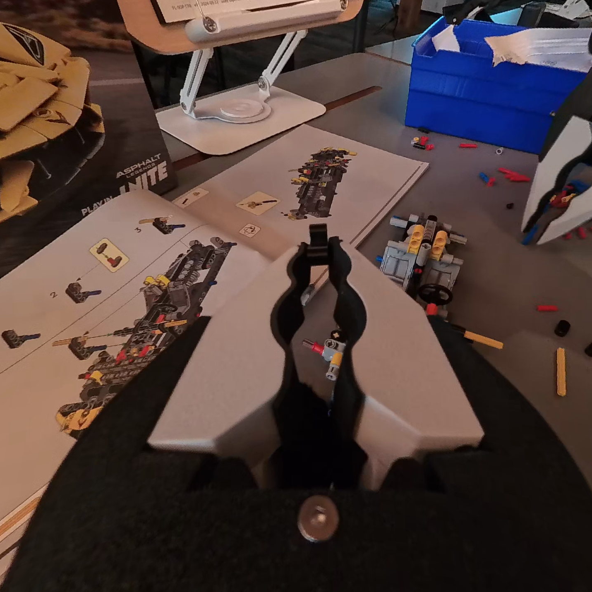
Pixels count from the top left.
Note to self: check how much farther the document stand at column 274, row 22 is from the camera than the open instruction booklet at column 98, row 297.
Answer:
8.3 centimetres
